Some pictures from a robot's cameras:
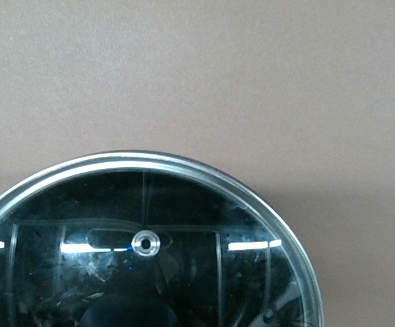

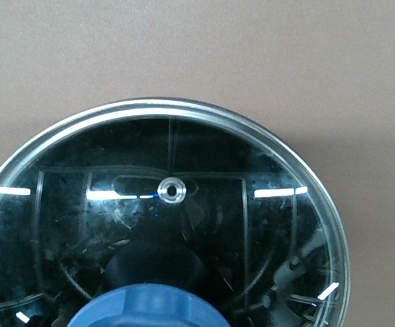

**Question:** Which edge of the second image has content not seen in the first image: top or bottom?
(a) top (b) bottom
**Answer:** b

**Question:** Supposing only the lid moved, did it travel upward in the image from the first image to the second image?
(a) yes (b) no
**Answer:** a

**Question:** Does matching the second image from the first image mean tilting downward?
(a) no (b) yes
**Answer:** b

